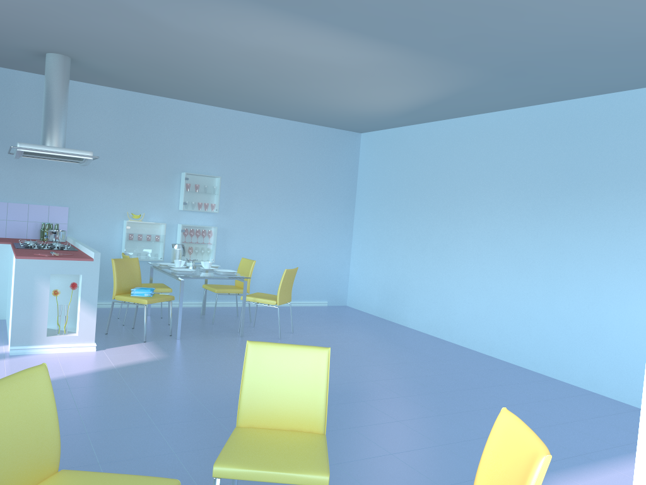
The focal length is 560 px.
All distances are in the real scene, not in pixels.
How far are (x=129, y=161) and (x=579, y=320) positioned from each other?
16.4 ft

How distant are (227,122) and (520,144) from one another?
3523mm

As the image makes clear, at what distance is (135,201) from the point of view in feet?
21.4

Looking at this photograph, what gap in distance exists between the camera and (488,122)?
596 centimetres

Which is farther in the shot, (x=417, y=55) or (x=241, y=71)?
(x=241, y=71)

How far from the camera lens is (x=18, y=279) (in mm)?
4234

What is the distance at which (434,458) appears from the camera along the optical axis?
2984 mm

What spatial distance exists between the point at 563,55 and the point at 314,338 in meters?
3.42

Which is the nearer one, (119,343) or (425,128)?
(119,343)

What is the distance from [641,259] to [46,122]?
514 centimetres

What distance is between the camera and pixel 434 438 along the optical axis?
326cm

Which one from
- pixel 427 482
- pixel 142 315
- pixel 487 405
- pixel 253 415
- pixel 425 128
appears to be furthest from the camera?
pixel 425 128

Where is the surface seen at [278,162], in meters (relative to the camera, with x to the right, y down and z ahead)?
(-0.59, -1.06, 7.42)

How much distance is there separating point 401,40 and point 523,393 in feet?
9.21

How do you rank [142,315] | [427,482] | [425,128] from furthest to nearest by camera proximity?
[425,128] → [142,315] → [427,482]

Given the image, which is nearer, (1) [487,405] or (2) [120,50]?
(1) [487,405]

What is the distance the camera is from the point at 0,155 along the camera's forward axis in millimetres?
5809

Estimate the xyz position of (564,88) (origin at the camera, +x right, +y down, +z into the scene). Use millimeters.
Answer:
(2056, -1311, 4755)

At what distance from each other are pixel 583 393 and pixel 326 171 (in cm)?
447

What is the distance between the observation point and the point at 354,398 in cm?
388

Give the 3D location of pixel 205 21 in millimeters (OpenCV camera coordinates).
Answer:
(-804, -1512, 3825)

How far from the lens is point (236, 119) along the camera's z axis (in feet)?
23.2

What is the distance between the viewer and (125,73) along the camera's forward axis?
557 cm
